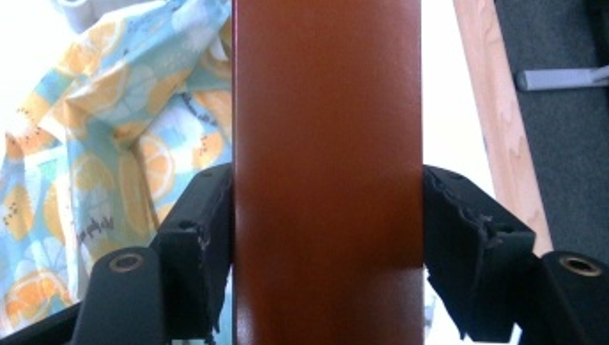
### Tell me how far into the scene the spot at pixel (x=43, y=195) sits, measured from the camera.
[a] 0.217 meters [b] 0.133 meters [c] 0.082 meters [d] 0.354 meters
a

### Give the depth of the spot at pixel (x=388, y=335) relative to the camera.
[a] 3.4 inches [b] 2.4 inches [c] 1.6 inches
a

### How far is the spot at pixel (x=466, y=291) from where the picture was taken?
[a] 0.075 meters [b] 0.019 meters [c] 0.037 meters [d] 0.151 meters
a

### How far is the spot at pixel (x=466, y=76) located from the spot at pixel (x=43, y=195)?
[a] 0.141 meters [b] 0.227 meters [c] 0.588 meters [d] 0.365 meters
d

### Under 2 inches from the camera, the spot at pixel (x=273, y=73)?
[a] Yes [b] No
b

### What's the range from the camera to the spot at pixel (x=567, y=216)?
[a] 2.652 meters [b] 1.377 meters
b

